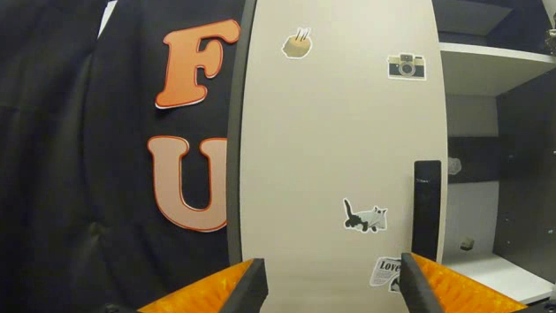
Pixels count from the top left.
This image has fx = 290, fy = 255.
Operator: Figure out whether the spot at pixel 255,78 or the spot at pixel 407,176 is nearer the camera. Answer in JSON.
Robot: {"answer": "spot at pixel 407,176"}
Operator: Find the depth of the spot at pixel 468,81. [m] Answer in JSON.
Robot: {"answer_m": 0.431}
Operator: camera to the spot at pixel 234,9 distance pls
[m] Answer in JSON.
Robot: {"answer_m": 0.807}
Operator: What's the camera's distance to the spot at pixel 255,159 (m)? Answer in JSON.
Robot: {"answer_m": 0.338}
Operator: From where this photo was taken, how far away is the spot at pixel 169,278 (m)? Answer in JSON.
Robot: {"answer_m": 0.875}
